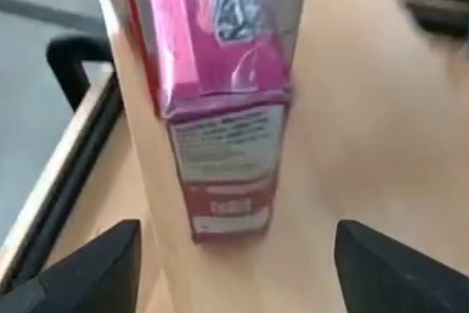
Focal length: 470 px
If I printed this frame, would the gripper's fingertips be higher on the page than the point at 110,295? Yes.
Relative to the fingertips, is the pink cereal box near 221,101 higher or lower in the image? Higher.
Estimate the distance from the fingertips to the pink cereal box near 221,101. 48 millimeters.
